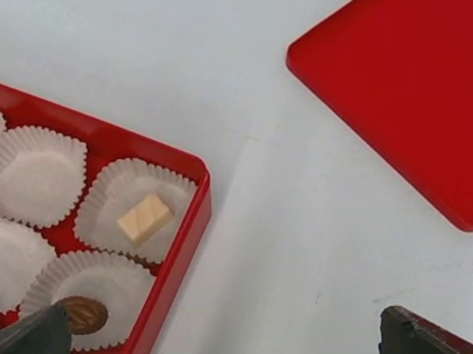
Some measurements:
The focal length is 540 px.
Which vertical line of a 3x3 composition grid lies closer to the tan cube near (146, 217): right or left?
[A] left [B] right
A
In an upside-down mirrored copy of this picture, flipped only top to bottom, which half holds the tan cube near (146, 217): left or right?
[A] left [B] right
A
